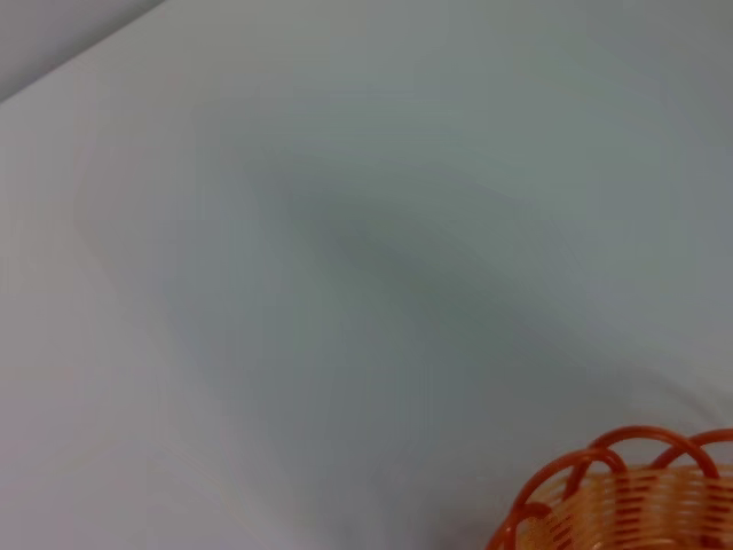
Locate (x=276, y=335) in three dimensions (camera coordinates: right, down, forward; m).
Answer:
(-0.033, 0.023, 0.281)

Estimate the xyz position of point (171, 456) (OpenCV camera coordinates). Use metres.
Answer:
(-0.068, 0.065, 0.254)

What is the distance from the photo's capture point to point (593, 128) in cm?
35.0

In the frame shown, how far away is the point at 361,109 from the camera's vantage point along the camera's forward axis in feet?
1.15

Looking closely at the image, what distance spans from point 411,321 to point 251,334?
66mm

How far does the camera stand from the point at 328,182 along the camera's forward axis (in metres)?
0.33

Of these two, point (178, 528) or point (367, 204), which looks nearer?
point (178, 528)

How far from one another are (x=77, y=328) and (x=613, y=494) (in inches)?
8.11

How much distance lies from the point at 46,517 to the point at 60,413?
0.124 ft

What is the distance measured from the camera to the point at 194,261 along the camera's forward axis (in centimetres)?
29.9

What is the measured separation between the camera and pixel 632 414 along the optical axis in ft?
0.88

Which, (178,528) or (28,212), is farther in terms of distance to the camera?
(28,212)

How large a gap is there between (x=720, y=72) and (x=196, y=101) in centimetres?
27.5

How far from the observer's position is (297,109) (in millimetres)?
349

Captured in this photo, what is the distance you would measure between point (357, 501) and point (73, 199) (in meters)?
0.18

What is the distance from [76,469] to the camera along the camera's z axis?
9.86 inches

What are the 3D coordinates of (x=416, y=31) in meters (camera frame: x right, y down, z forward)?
(0.031, -0.135, 0.384)

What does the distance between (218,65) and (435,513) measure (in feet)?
0.81

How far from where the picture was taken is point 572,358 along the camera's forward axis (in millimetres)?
281

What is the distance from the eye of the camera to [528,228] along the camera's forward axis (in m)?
0.32
